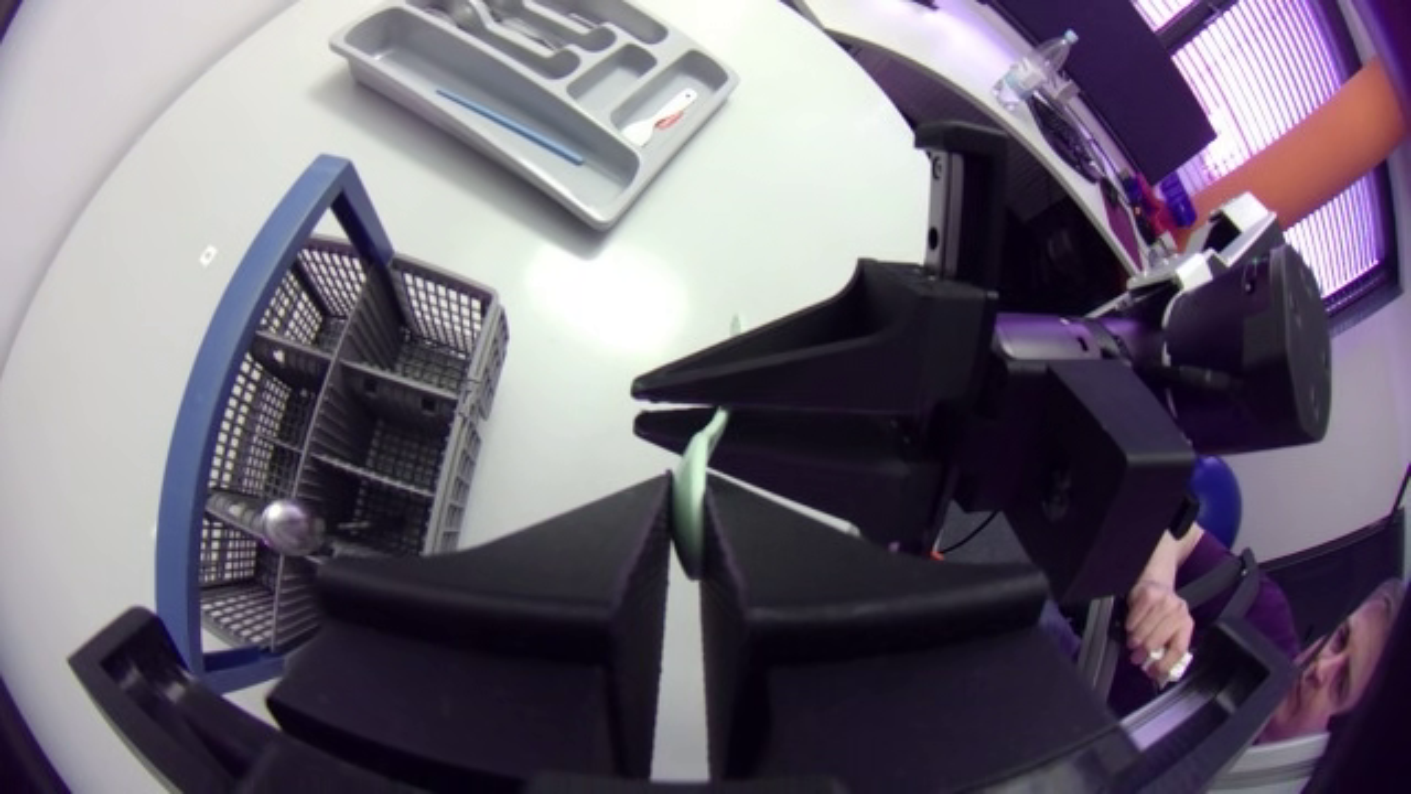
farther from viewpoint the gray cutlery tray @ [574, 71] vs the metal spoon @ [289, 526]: The gray cutlery tray.
